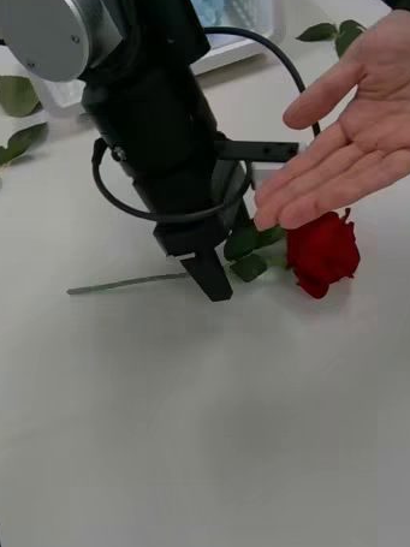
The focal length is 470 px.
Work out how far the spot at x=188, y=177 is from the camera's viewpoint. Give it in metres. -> It's roughly 0.372 metres from the lens.
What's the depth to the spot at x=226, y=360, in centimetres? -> Roughly 44.1 centimetres.
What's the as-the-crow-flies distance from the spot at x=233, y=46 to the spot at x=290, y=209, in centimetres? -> Around 46.0 centimetres.
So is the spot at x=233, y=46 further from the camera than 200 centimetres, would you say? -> no
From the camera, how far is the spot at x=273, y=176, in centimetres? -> The camera is 34.7 centimetres from the spot at x=273, y=176.
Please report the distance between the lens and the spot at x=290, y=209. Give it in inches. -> Somewhere near 12.7 inches.
